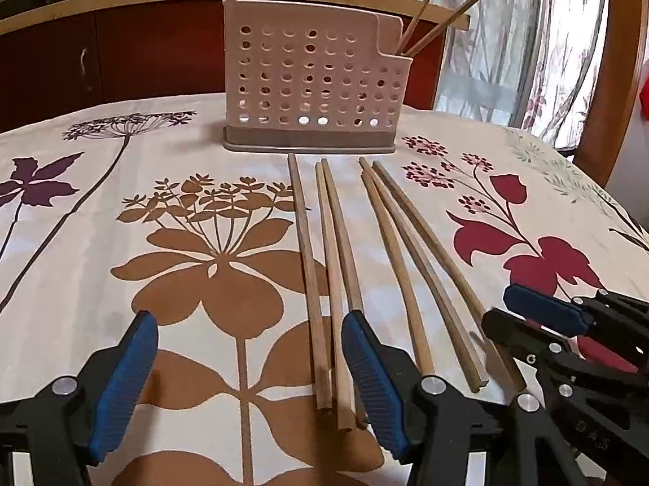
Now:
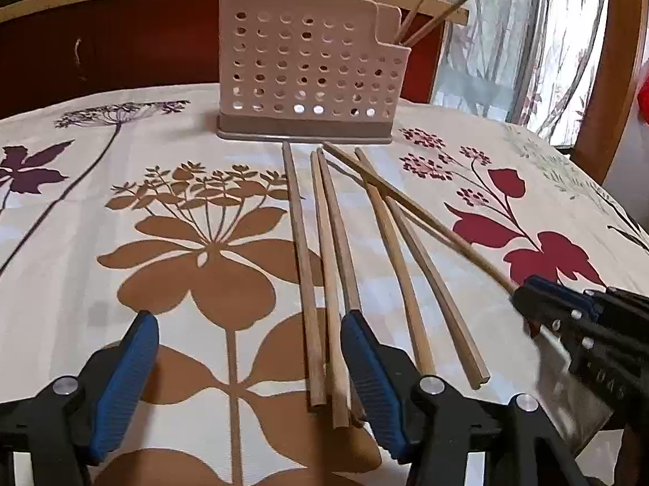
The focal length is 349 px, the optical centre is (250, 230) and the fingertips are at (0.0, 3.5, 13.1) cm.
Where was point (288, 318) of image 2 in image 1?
[295, 327]
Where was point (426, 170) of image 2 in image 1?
[429, 178]
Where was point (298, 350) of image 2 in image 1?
[305, 357]
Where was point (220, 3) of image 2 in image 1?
[225, 17]
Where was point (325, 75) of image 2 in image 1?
[329, 87]
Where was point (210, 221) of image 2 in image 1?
[219, 233]
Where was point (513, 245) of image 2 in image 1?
[513, 252]
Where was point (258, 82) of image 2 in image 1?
[264, 95]
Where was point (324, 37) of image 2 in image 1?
[327, 49]
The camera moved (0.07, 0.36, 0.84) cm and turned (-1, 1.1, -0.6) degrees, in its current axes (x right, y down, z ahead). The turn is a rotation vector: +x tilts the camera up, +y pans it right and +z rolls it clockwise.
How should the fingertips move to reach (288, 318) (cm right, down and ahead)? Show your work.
Same point in image 1: (295, 327)
Lens distortion: small
Corrected for the turn = (295, 327) rotated by (1, -1.1, 0.6) degrees = (287, 321)
Parallax in y = 321 - 318 = 3 px, too small to triangulate
Depth by eye: about 16.5 cm
Right of the camera: about 1.9 cm
Down from the camera: about 4.3 cm
Offset = (right, down, depth) - fingertips = (1.9, 4.3, 16.5) - (0.0, 3.5, 13.1) = (1.9, 0.8, 3.4) cm
Between the fingers? no
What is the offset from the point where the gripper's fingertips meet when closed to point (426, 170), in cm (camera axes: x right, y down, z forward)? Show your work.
Same point in image 1: (429, 178)
Lens distortion: too large to triangulate
Depth by eye: about 30.2 cm
Right of the camera: about 17.1 cm
Down from the camera: about -5.8 cm
Offset = (right, down, depth) - fingertips = (17.1, -5.8, 30.2) - (0.0, 3.5, 13.1) = (17.1, -9.3, 17.1) cm
Between the fingers? no
